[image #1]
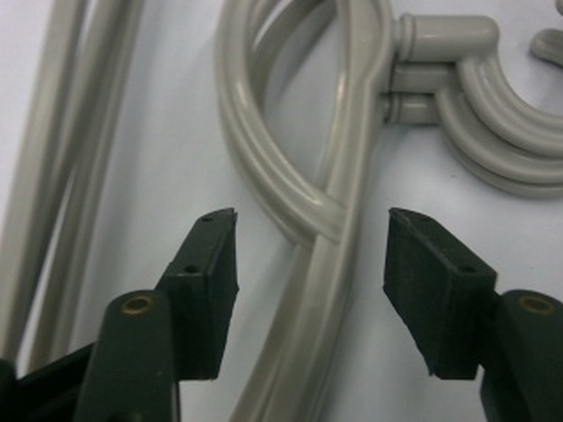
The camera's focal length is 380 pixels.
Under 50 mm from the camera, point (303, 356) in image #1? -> No.
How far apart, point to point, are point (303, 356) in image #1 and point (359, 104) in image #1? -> 76 mm.
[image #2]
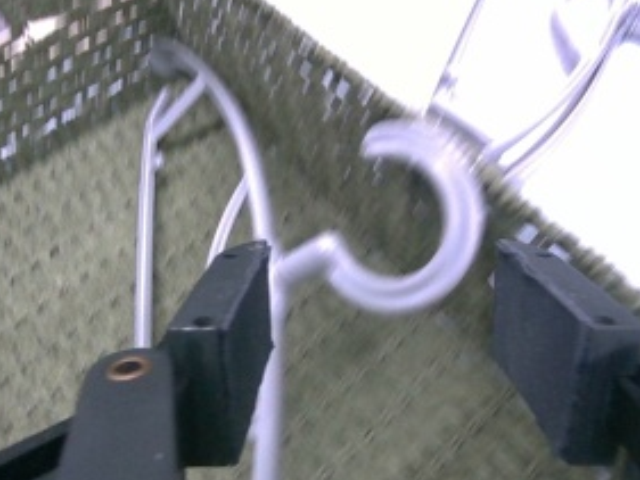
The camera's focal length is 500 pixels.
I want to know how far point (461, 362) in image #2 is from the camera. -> 235 mm.
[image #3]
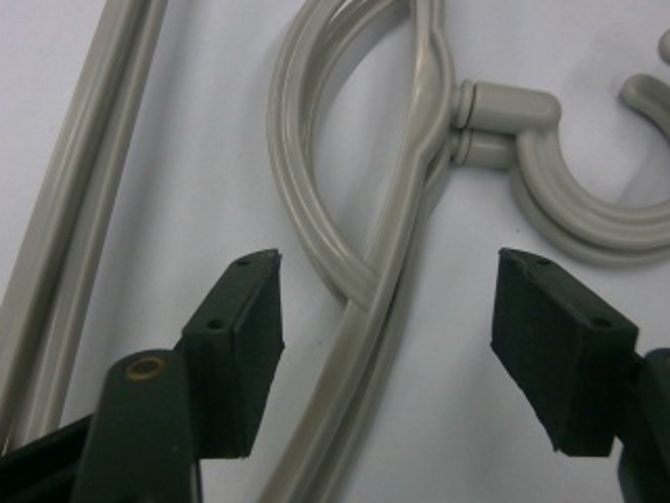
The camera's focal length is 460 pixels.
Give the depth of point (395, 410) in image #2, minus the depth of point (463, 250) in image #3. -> 85 mm.
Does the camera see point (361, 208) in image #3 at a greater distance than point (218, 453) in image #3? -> Yes.
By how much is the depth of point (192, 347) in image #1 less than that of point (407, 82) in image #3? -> 81 mm.
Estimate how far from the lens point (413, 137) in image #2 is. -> 166 mm.
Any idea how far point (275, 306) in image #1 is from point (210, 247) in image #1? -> 57 mm.
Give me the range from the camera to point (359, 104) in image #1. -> 116 mm.
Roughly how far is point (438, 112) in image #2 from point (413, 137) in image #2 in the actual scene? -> 163 mm.
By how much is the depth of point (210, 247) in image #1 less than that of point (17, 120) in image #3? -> 81 mm.
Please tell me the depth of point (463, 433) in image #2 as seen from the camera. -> 221 mm.
